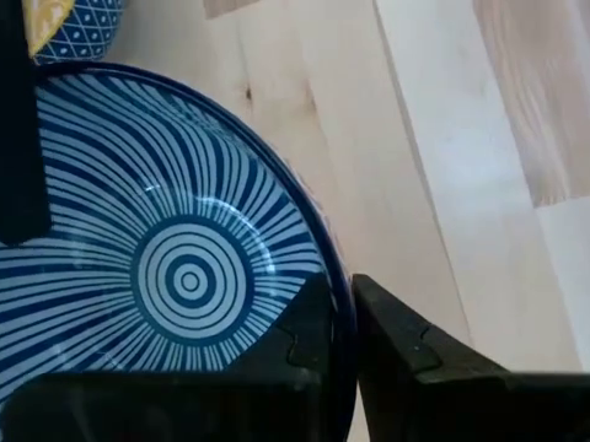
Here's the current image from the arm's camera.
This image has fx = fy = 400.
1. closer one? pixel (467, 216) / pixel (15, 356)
pixel (15, 356)
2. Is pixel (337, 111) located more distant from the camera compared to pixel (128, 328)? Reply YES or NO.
YES
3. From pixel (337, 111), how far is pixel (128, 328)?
~0.143 metres
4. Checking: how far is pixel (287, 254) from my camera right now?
~0.122 metres
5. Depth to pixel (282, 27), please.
~0.219 metres
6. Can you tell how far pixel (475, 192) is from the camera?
~0.193 metres
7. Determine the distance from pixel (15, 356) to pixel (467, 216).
~0.190 metres
